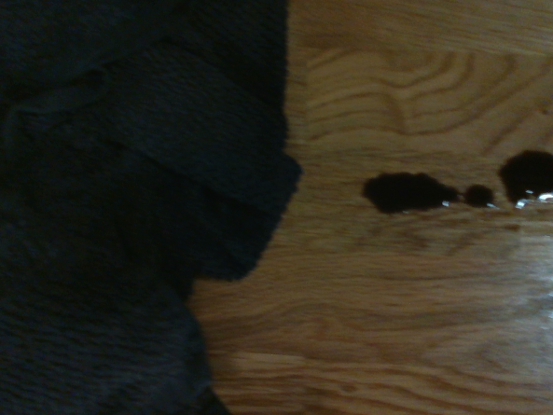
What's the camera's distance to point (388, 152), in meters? 0.276
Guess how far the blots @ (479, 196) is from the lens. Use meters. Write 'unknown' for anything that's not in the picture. 0.273
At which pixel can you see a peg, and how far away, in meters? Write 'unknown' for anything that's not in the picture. unknown
